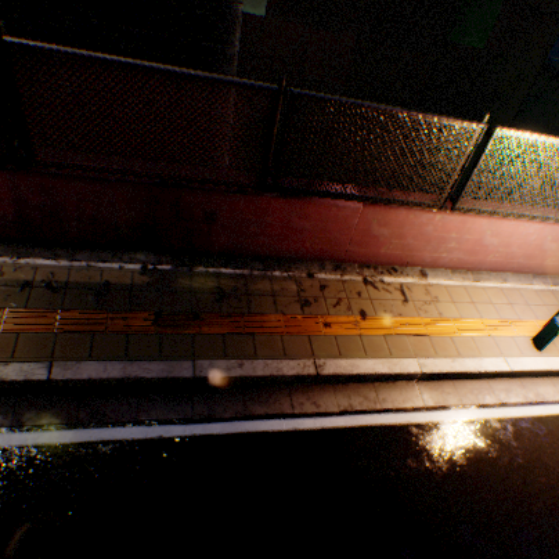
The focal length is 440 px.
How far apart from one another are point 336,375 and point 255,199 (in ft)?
7.78

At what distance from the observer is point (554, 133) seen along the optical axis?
2116 cm

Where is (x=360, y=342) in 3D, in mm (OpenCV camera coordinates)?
(1036, 805, 5530)

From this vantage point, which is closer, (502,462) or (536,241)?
(502,462)

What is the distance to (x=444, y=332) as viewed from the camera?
19.5ft

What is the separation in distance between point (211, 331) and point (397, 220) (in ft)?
9.78

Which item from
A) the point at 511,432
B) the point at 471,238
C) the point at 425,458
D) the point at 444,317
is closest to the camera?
the point at 425,458

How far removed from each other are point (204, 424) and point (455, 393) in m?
3.20

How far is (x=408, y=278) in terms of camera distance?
263 inches

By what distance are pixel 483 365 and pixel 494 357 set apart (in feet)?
0.93

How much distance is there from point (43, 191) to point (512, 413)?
620cm

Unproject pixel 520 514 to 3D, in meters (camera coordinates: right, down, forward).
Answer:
(2.64, 2.55, 4.35)

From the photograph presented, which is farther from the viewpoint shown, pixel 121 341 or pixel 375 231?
pixel 375 231

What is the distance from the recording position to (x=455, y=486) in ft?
14.7

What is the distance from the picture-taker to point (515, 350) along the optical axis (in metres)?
5.95

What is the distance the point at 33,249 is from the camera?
18.6ft

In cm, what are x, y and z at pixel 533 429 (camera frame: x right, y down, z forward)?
(326, 191, 523)

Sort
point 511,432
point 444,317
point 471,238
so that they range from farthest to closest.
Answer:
1. point 471,238
2. point 444,317
3. point 511,432

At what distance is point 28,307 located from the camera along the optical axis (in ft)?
16.5

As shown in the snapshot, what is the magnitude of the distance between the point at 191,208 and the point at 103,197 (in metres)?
0.97

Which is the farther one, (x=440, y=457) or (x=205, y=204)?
(x=205, y=204)

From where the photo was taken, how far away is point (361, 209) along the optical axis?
19.6ft

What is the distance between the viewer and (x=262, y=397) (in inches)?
193
